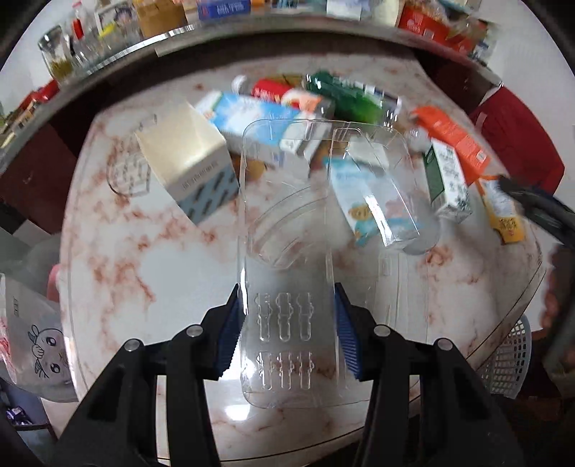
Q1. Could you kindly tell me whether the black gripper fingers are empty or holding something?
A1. Holding something

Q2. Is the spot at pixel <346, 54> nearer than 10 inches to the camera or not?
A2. No.

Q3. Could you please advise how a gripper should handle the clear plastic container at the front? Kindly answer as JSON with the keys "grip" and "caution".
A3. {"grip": "hold it gently from both sides with even pressure", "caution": "avoid squeezing hard, as thin clear plastic may bend or crack"}

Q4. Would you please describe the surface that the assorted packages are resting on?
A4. They are resting on a pale tabletop with a marble-like pattern.

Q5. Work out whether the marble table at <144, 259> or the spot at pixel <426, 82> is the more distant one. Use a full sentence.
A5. Comparing the spot at pixel <426, 82> and the marble table at <144, 259>, the more distant object is the spot at pixel <426, 82>.

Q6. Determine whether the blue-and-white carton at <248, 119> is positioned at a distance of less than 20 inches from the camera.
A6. Yes.

